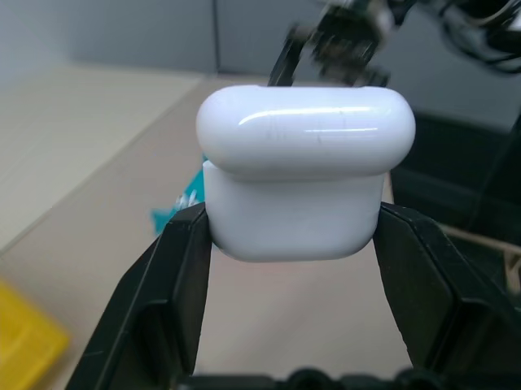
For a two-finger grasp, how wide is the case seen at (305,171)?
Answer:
Roughly 4.7 cm
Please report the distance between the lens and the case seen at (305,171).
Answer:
Roughly 7.4 cm
